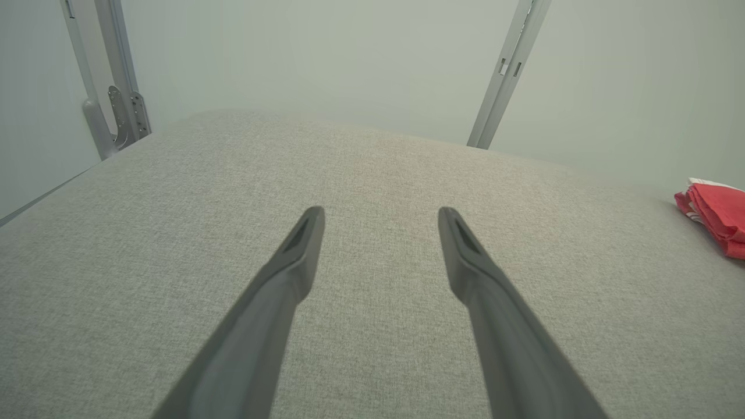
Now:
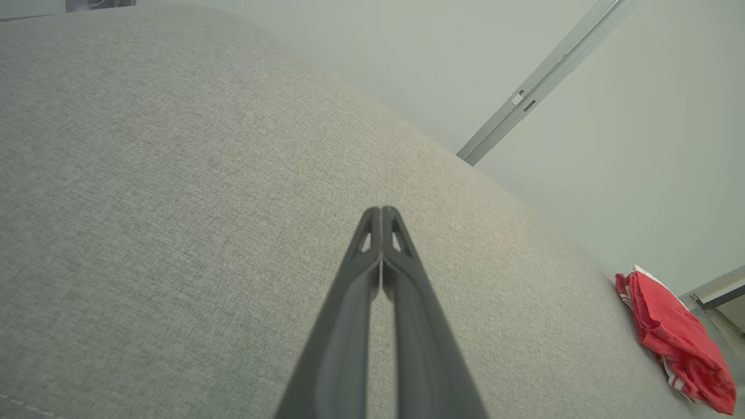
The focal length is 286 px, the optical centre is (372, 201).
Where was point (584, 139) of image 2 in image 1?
[587, 75]
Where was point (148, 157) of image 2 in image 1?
[188, 249]
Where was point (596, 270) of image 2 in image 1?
[650, 199]
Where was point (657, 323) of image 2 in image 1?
[735, 228]
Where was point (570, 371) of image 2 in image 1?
[644, 310]
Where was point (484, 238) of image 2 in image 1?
[507, 211]
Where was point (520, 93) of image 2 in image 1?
[503, 62]
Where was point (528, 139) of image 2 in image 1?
[531, 99]
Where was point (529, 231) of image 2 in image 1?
[557, 188]
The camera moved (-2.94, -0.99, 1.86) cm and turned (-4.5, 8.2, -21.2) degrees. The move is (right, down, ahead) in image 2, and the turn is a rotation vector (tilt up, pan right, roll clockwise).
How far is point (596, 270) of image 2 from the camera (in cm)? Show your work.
Same point in image 1: (650, 199)
Lens distortion: too large to triangulate
Estimated depth ≈ 47.4 cm
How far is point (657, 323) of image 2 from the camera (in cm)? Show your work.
Same point in image 1: (735, 228)
Lens distortion: too large to triangulate
Estimated depth ≈ 37.3 cm
